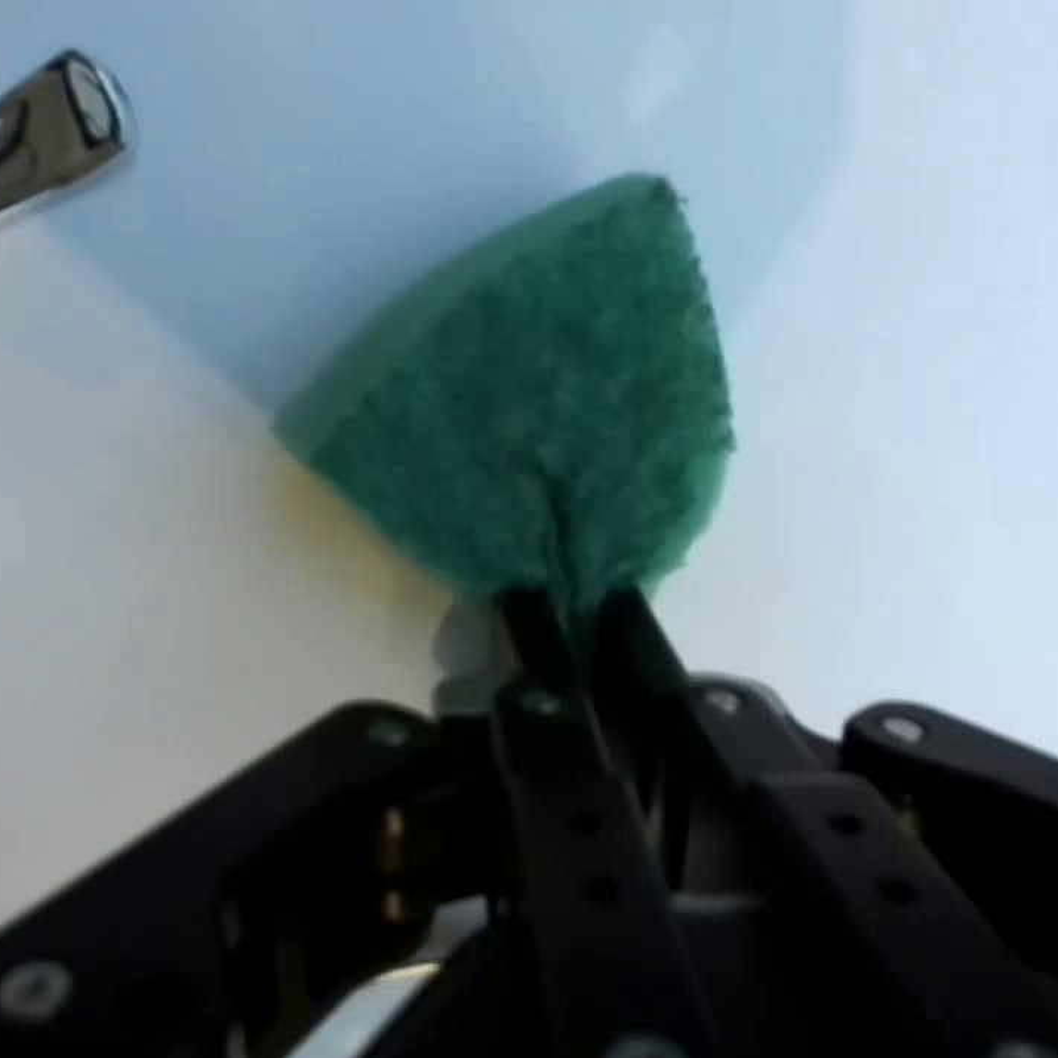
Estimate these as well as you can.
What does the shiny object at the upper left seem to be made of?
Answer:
Polished metal
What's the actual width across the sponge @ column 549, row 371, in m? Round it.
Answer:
0.06 m
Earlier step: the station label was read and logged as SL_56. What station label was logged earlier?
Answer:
The station label logged earlier was SL_56.
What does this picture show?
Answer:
A black robotic gripper is pinching a green sponge over a smooth, pale surface, with part of a shiny metal object at the upper left.
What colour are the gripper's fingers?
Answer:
Black
